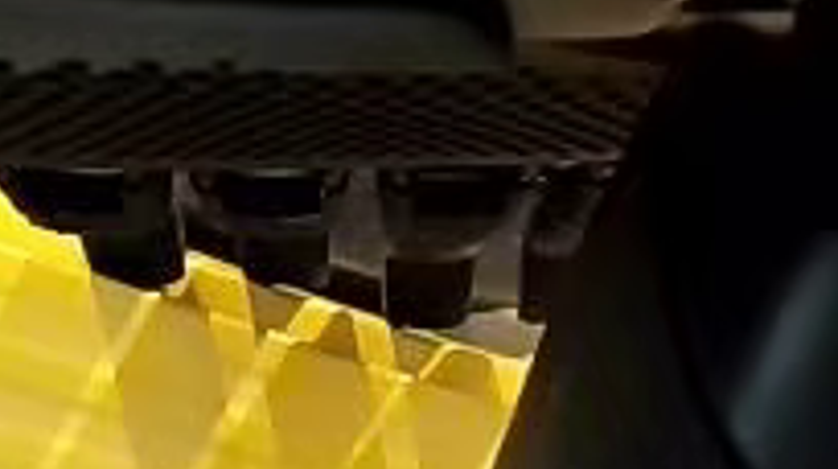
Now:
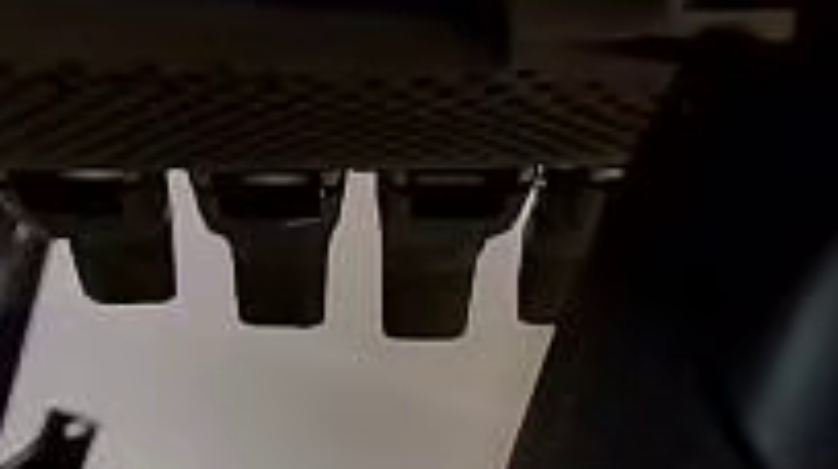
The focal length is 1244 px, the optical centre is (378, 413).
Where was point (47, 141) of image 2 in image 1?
on the gripper
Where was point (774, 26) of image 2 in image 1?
on the gripper
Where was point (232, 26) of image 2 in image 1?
on the gripper
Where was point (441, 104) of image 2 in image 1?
on the gripper
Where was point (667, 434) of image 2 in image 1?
on the gripper
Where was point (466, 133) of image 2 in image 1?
on the gripper
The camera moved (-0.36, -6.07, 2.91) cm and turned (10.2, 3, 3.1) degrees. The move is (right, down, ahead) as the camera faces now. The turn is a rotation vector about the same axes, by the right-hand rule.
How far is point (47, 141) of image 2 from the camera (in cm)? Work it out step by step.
Same point in image 1: it moves with the camera, so can't triangulate
Depth: about 9.0 cm
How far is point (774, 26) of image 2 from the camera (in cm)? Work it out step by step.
Same point in image 1: it moves with the camera, so can't triangulate
Depth: about 6.0 cm
